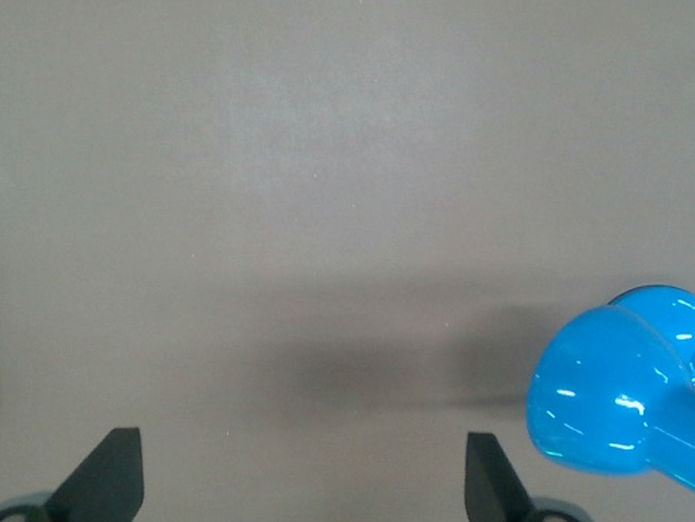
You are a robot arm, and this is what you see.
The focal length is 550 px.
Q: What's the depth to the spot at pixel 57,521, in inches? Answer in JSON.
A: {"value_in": 4.5}
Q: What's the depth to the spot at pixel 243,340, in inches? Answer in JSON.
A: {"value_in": 22.6}
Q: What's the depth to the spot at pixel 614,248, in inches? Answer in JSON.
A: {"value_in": 22.1}
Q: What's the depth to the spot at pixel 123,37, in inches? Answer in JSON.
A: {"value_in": 21.0}
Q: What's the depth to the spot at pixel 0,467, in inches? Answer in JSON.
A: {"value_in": 23.4}
